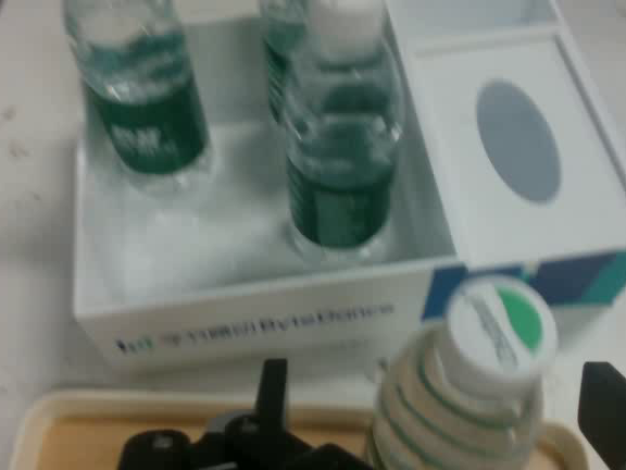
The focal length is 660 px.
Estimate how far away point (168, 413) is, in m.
0.36
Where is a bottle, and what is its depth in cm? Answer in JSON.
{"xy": [343, 93], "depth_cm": 29.1}
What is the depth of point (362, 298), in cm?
34.6
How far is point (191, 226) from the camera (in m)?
0.43
